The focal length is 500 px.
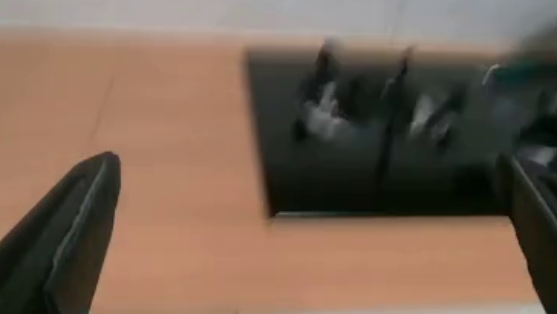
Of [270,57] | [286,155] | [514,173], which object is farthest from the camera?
[270,57]

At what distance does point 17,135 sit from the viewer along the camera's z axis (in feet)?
1.868

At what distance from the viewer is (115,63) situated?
74.6cm

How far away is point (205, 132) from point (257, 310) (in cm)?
26.4

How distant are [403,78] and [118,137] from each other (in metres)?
0.412

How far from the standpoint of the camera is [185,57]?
78.6 centimetres

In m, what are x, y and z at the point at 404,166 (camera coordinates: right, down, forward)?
(0.150, 0.011, 0.595)

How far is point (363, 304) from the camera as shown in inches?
17.26

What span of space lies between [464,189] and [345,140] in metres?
0.153

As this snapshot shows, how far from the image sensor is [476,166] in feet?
2.001

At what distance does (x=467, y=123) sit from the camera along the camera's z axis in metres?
0.695

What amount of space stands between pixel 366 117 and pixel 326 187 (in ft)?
0.528

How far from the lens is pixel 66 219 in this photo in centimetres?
9.5

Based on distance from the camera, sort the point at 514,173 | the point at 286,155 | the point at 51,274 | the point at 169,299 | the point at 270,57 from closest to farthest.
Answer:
1. the point at 51,274
2. the point at 514,173
3. the point at 169,299
4. the point at 286,155
5. the point at 270,57

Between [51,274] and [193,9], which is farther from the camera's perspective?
[193,9]

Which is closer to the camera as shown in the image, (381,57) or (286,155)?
(286,155)

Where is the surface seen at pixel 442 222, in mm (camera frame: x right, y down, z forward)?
(171, 69, 518)

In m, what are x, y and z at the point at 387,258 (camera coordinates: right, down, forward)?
(0.104, 0.096, 0.470)

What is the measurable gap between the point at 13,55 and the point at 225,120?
354mm

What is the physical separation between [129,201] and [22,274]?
42.5 cm

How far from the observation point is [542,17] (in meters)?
0.978

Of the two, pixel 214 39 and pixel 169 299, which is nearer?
pixel 169 299

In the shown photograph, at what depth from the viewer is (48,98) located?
64.3 cm
